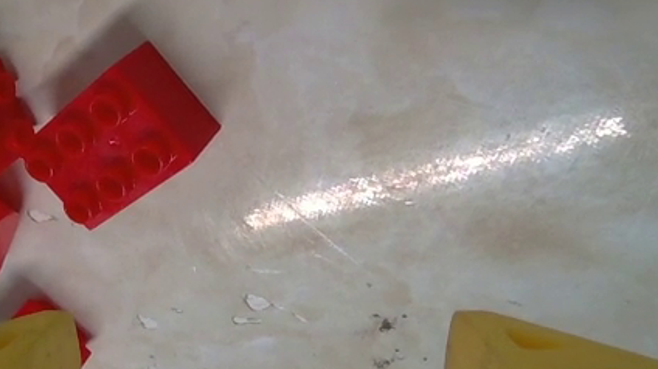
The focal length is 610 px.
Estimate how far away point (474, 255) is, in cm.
16.3
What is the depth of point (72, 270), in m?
0.221
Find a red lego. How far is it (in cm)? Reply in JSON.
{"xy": [137, 127], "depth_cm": 15.6}
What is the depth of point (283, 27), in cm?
15.2
